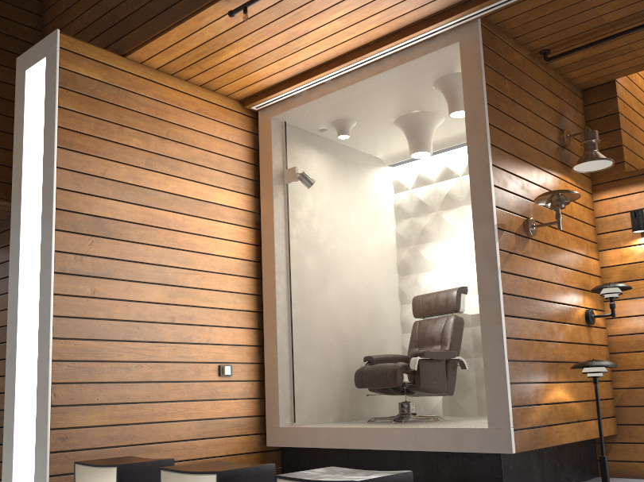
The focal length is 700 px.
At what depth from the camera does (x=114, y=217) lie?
15.3 ft

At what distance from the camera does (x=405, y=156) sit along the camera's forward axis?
6.70m

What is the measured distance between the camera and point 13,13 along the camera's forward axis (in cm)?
567

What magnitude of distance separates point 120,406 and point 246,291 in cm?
140

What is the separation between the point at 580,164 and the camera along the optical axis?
515 cm

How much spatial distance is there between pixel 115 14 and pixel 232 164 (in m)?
1.36

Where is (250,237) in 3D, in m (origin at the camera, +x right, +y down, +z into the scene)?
(-0.56, -0.02, 5.58)

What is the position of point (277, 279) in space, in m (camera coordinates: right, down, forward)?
(-0.35, 0.30, 5.46)

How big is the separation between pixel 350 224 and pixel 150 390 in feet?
8.05

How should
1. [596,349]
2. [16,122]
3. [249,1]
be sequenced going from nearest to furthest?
[249,1] → [16,122] → [596,349]

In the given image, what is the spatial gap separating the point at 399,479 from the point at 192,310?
2.71 m

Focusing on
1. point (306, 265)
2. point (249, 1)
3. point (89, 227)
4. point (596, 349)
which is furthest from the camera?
point (306, 265)

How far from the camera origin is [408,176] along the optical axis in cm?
684

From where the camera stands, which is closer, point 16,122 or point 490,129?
point 490,129

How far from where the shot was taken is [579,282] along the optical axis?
203 inches

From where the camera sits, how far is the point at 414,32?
4.68m

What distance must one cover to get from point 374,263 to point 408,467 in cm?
225

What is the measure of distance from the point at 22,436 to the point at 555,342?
3477 millimetres

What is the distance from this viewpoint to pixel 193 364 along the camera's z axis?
4.93 metres

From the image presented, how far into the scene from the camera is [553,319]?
4.72 m

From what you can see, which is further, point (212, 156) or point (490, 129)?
point (212, 156)

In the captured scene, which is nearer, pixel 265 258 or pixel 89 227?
pixel 89 227

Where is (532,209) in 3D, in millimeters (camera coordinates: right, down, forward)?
(1402, -210, 4738)
